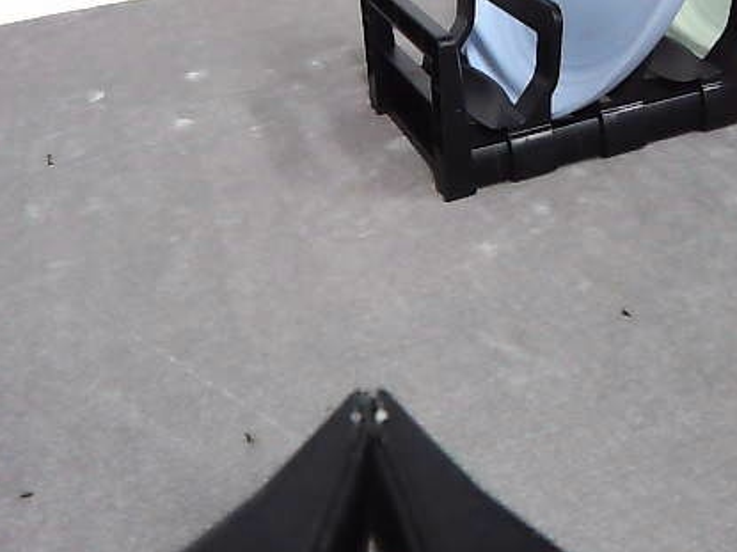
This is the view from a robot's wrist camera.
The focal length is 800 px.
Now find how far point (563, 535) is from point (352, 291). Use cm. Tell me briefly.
Estimated: 13.5 cm.
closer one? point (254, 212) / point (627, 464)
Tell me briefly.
That's point (627, 464).
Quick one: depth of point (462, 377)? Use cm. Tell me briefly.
About 28.4 cm.
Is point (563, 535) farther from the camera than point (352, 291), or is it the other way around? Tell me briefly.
Point (352, 291) lies farther out.
